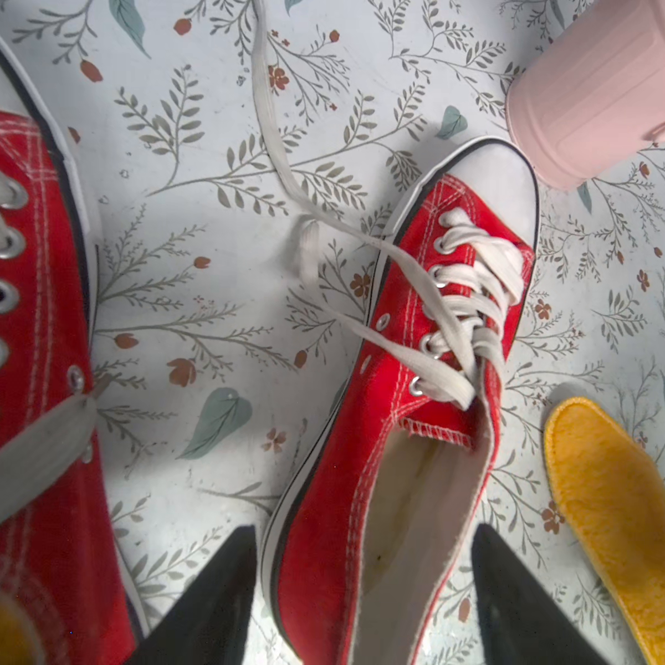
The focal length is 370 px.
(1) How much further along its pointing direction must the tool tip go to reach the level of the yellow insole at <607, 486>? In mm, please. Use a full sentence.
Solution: Depth-wise, along the approach, the yellow insole at <607, 486> lies in front of the fingers by 112 millimetres.
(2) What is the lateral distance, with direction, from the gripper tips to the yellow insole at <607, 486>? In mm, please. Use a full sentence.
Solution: The side-to-side move that centers the gripper on the yellow insole at <607, 486> is 161 millimetres to the right.
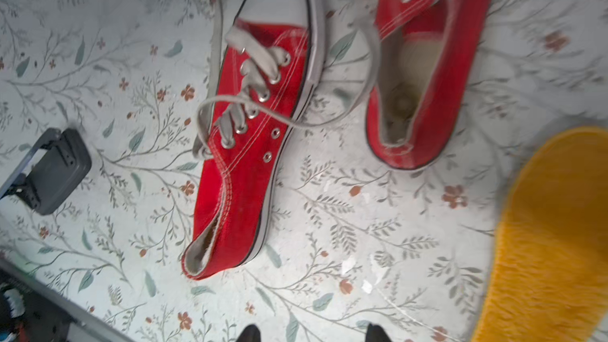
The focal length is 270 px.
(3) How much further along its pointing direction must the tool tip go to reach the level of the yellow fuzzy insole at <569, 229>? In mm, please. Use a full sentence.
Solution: Depth-wise, along the approach, the yellow fuzzy insole lies in front of the fingers by 93 millimetres.
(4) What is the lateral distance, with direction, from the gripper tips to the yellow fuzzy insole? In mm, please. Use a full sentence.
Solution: The side-to-side move that centers the gripper on the yellow fuzzy insole is 174 millimetres to the right.
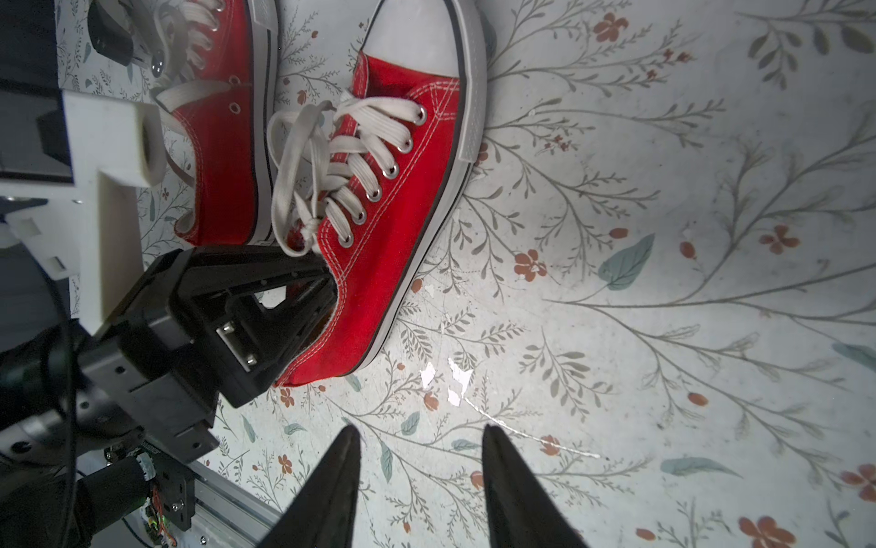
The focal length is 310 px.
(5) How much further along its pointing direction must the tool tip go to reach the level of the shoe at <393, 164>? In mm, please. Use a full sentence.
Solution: Depth-wise, along the approach, the shoe at <393, 164> lies in front of the fingers by 115 millimetres.
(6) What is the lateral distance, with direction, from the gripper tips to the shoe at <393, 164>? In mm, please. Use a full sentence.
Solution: The side-to-side move that centers the gripper on the shoe at <393, 164> is 19 millimetres to the left.
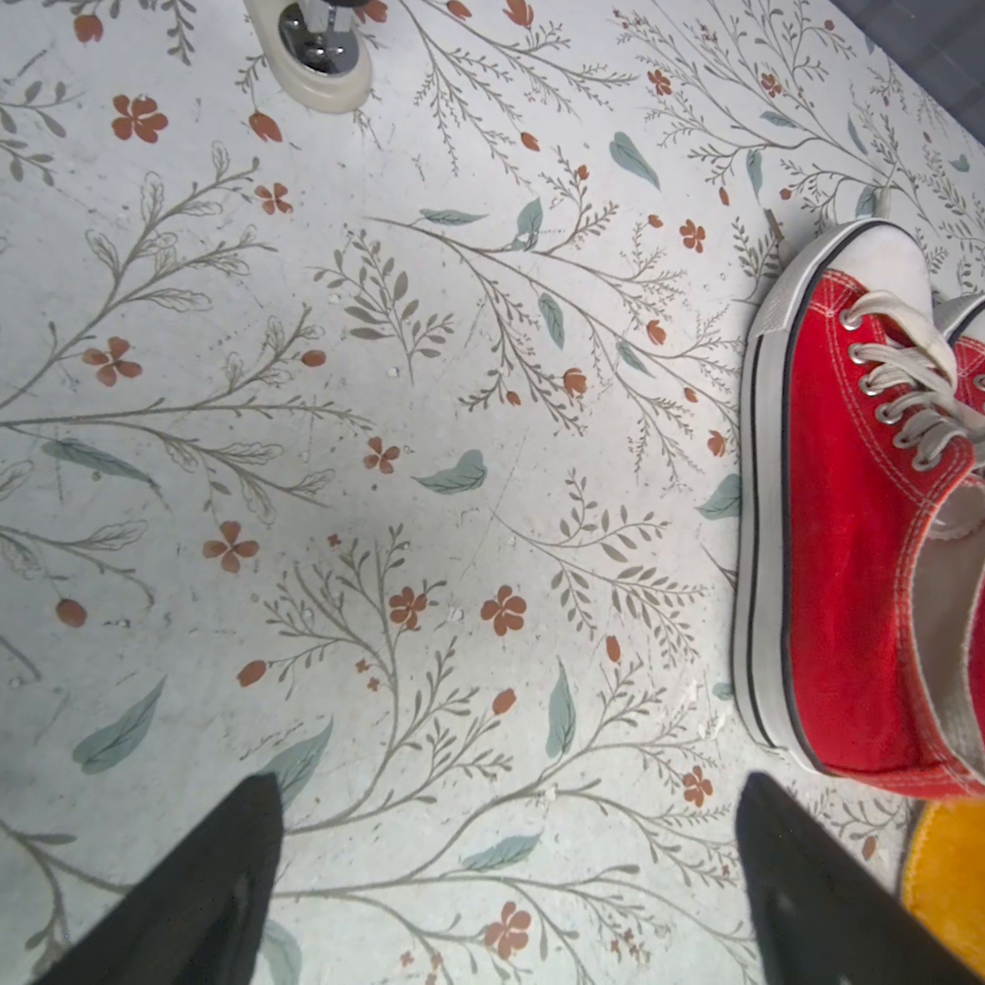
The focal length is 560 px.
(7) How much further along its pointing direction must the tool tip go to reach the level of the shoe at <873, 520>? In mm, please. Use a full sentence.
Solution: Depth-wise, along the approach, the shoe at <873, 520> lies in front of the fingers by 122 millimetres.
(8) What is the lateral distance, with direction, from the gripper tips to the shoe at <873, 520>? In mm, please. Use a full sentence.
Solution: The side-to-side move that centers the gripper on the shoe at <873, 520> is 141 millimetres to the right.
